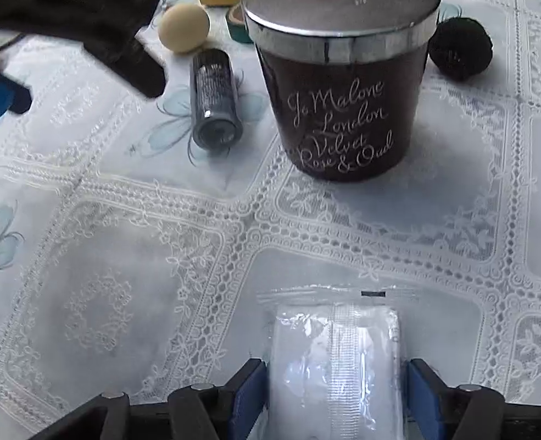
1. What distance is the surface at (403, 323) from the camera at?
Approx. 16.4 centimeters
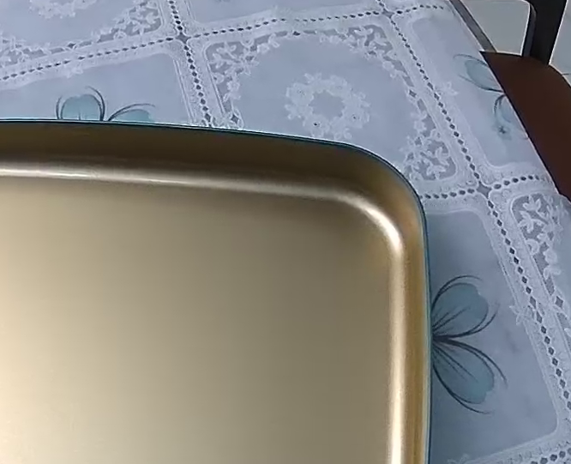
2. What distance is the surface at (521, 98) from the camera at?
Approx. 78.2 centimeters
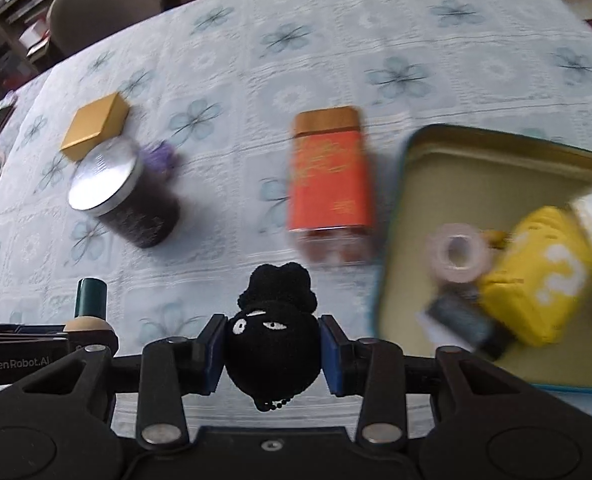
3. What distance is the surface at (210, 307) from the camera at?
Approx. 31.9 centimeters
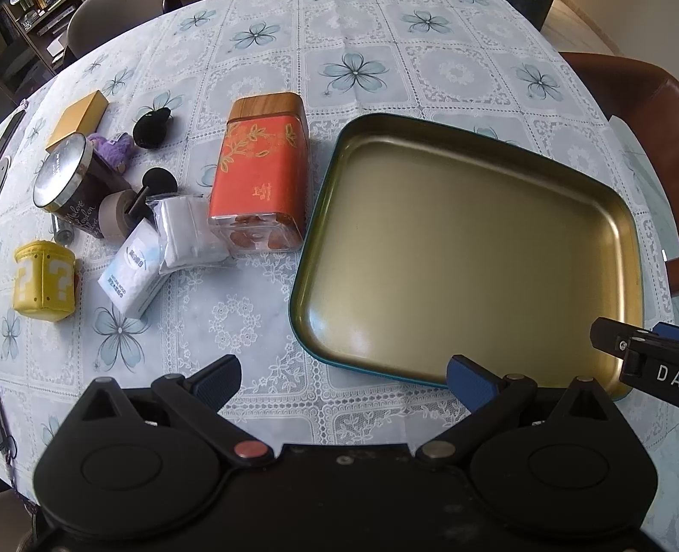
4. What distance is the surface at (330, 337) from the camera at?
Approx. 23.3 centimeters
